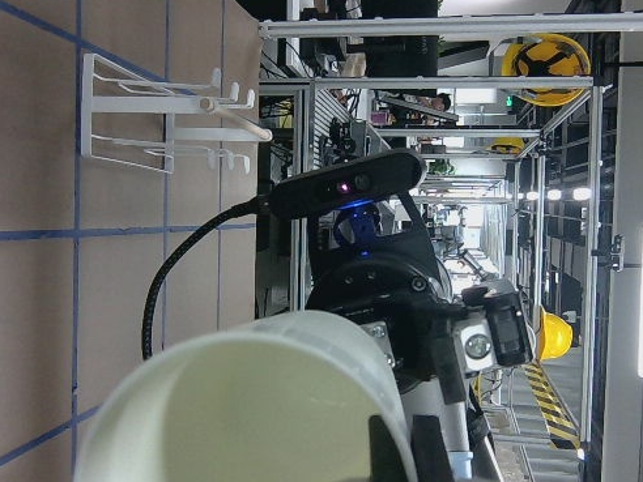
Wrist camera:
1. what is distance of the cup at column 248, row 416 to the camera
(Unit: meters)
Somewhere near 0.205 metres.
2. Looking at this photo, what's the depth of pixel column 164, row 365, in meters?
That's 0.172 metres.
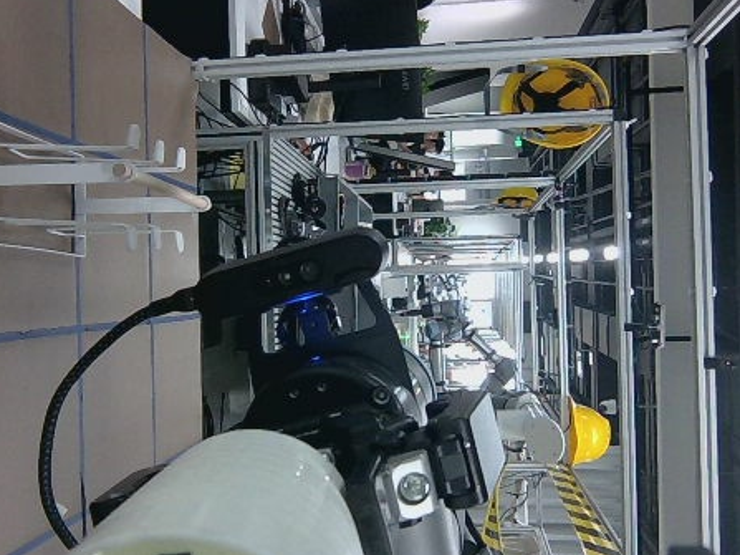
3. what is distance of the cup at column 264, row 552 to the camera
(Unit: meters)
Somewhere near 0.135 metres.
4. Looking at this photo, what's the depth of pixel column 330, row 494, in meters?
That's 0.187 metres.
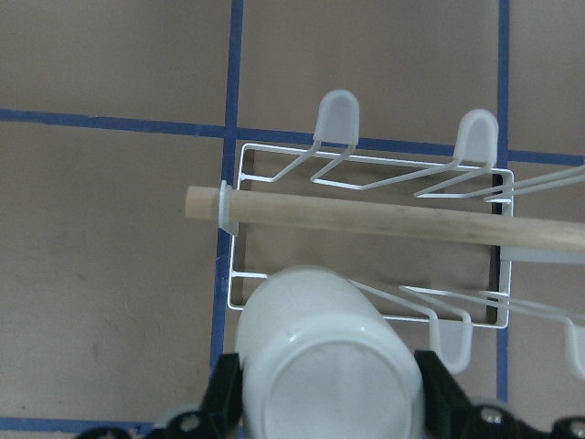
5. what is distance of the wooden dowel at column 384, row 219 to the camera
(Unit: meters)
Somewhere near 0.176 metres.
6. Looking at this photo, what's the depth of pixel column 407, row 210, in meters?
That's 0.178 metres.
